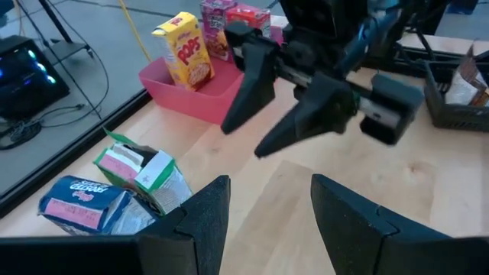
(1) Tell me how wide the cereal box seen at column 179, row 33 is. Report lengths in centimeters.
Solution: 7.7 centimeters
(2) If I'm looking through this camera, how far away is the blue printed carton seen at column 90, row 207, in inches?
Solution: 7.7 inches
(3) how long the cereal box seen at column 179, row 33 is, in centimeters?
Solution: 12.9 centimeters
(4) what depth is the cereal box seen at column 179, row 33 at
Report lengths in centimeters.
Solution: 41.0 centimeters
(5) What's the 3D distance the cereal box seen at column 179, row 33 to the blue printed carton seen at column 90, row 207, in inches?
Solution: 12.4 inches
